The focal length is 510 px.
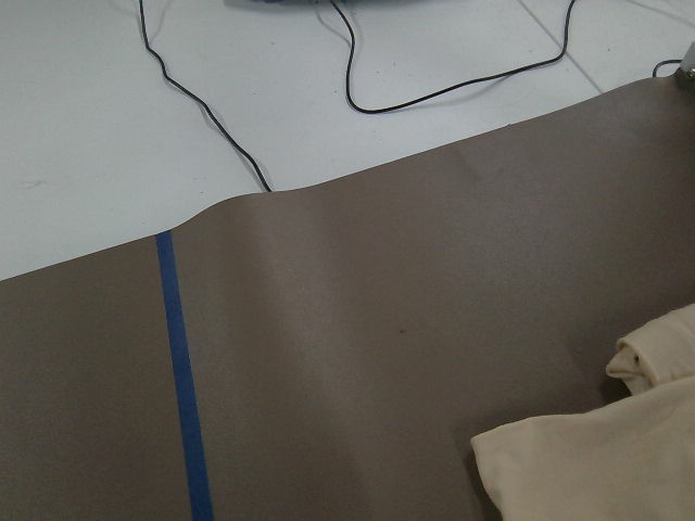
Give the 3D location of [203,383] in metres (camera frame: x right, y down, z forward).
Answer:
(-0.077, 0.064, 0.269)

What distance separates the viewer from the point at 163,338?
0.937 ft

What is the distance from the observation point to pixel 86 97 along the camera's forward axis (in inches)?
22.34

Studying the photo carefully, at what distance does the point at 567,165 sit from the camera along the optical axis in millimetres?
320

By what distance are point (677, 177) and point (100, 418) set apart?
1.179 ft

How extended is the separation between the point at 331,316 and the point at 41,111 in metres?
0.478

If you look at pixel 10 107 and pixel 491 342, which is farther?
pixel 10 107

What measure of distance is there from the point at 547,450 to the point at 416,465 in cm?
6.1

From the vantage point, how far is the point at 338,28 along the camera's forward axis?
0.587 metres

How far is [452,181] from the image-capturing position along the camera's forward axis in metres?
0.323

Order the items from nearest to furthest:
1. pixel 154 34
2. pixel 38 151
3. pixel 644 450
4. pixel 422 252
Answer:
1. pixel 644 450
2. pixel 422 252
3. pixel 38 151
4. pixel 154 34

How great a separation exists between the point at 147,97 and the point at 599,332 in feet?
1.669

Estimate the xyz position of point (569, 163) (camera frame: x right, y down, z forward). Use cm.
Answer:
(14.1, -6.4, 32.1)

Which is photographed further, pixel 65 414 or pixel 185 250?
pixel 185 250

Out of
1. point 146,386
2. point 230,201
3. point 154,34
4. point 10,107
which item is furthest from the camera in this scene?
point 154,34

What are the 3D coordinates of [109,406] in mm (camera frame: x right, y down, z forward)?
(-127, 76, 267)

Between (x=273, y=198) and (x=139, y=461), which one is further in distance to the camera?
(x=273, y=198)

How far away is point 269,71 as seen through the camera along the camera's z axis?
55.9cm

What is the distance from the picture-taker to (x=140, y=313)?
296 millimetres

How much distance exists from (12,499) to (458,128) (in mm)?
440

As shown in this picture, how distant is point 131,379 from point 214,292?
6.4 cm

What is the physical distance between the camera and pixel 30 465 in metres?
0.256

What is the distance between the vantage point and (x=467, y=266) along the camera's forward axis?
0.952 feet
